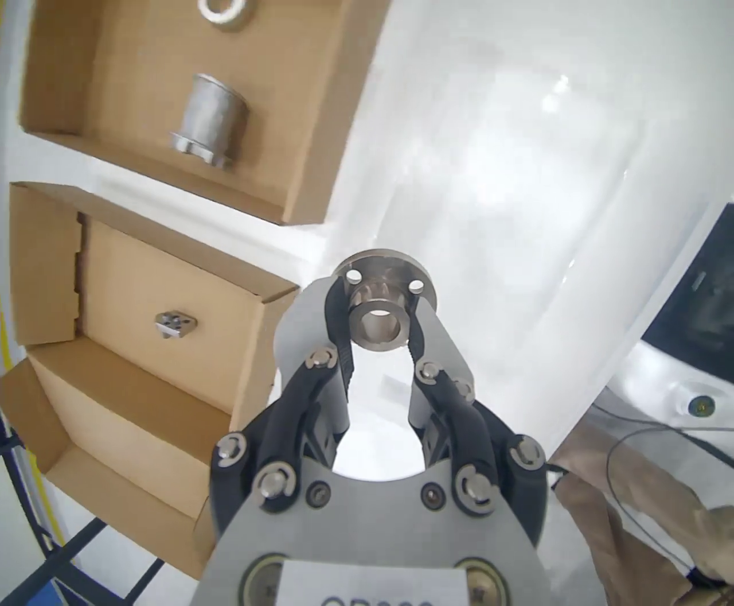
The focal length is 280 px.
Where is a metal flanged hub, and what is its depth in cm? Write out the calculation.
Pixel: (383, 278)
Edge pixels: (375, 249), (402, 345)
Size in pixels = sqrt((402 - 375)^2 + (345 - 249)^2) = 100 px
Real size: about 5.0 cm
Depth = focal length * real size / size in pixels = 280 * 5.0 / 100 = 14.0 cm
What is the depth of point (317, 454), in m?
0.083
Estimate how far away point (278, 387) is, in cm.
31.6
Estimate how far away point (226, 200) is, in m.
0.210
